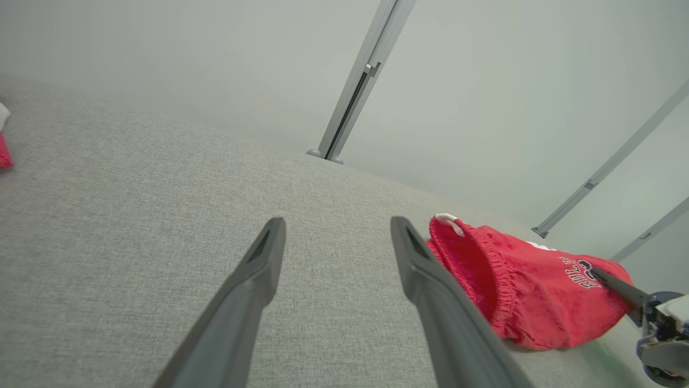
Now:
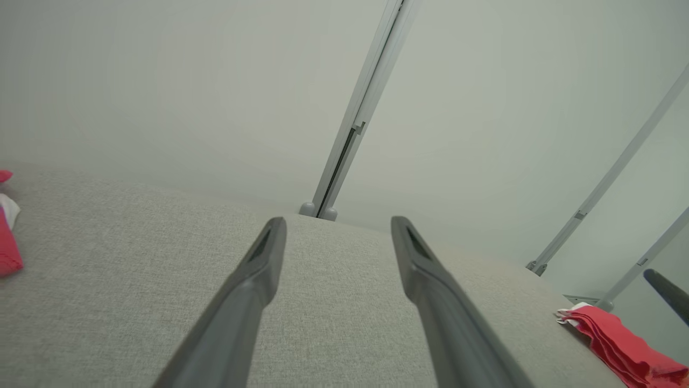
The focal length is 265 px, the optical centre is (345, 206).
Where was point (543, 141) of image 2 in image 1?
[566, 100]
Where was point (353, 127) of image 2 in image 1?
[365, 71]
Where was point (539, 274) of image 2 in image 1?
[543, 236]
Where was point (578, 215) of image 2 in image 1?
[588, 185]
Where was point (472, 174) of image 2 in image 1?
[487, 131]
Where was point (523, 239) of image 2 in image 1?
[529, 204]
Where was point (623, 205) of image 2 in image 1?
[637, 177]
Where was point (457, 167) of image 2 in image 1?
[472, 121]
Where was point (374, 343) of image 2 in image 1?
[380, 272]
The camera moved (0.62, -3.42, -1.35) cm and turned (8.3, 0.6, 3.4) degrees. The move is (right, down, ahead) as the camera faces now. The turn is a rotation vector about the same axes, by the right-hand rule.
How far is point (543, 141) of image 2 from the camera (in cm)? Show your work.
Match in image 1: (566, 100)
Lens distortion: too large to triangulate
Depth by eye ≈ 84.1 cm
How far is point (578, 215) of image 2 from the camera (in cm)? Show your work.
Match in image 1: (588, 185)
Lens distortion: too large to triangulate
Depth by eye ≈ 102.6 cm
